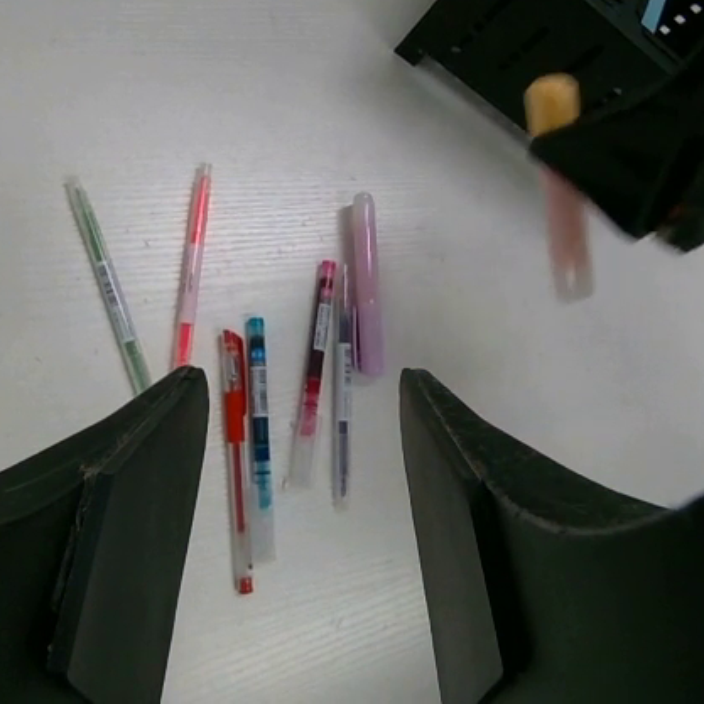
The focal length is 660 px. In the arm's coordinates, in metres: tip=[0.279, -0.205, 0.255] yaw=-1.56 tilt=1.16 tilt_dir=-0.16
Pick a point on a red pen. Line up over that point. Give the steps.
Red pen: at (230, 341)
Spot straight below the gripper: (161, 435)
Offset right in the picture ≈ 0.036 m
Offset up in the picture ≈ 0.055 m
Picture right, in the arm's axes = (cos(yaw), sin(yaw)) = (cos(-1.56), sin(-1.56)) = (0.011, -1.000)
Picture up, in the arm's axes = (-sin(yaw), cos(yaw)) = (1.000, 0.011)
Move = offset right × picture right + offset up × picture up = 0.036 × (0.011, -1.000) + 0.055 × (1.000, 0.011) = (0.055, -0.035) m
Target = tip + move = (0.279, -0.205) + (0.055, -0.035) = (0.334, -0.240) m
Length of the move = √(0.055² + (-0.035)²) = 0.065 m
Already lined up (within 0.02 m)? 0.065 ≥ 0.02, so no
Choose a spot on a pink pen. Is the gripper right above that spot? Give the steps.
Pink pen: at (301, 471)
Spot straight below the gripper: (161, 435)
Offset right in the picture ≈ 0.083 m
Offset up in the picture ≈ -0.020 m
Picture right, in the arm's axes = (cos(yaw), sin(yaw)) = (cos(-1.56), sin(-1.56)) = (0.011, -1.000)
Picture up, in the arm's axes = (-sin(yaw), cos(yaw)) = (1.000, 0.011)
Move = offset right × picture right + offset up × picture up = 0.083 × (0.011, -1.000) + (-0.020) × (1.000, 0.011) = (-0.019, -0.083) m
Target = tip + move = (0.279, -0.205) + (-0.019, -0.083) = (0.260, -0.288) m
Length of the move = √((-0.019)² + (-0.083)²) = 0.085 m
Lined up (within 0.02 m)? 0.085 ≥ 0.02, so no
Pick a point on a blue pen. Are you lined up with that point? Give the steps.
Blue pen: at (264, 551)
Spot straight below the gripper: (161, 435)
Offset right in the picture ≈ 0.059 m
Offset up in the picture ≈ -0.065 m
Picture right, in the arm's axes = (cos(yaw), sin(yaw)) = (cos(-1.56), sin(-1.56)) = (0.011, -1.000)
Picture up, in the arm's axes = (-sin(yaw), cos(yaw)) = (1.000, 0.011)
Move = offset right × picture right + offset up × picture up = 0.059 × (0.011, -1.000) + (-0.065) × (1.000, 0.011) = (-0.064, -0.060) m
Target = tip + move = (0.279, -0.205) + (-0.064, -0.060) = (0.215, -0.265) m
Length of the move = √((-0.064)² + (-0.060)²) = 0.088 m
Lined up (within 0.02 m)? 0.088 ≥ 0.02, so no
